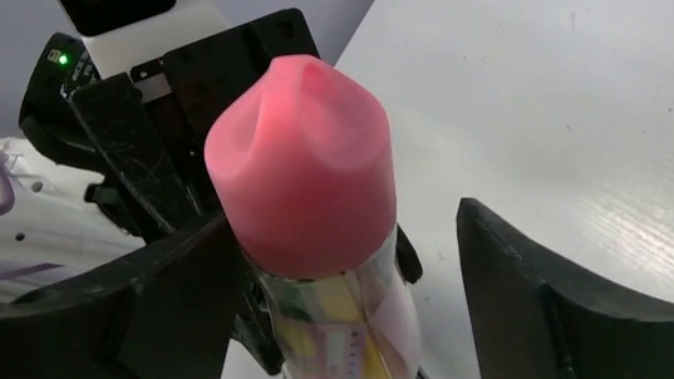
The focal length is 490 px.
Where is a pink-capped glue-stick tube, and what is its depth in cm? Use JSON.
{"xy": [299, 154], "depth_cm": 10.1}
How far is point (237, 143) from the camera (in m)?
0.107
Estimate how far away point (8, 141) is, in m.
0.355
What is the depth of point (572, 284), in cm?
8.2
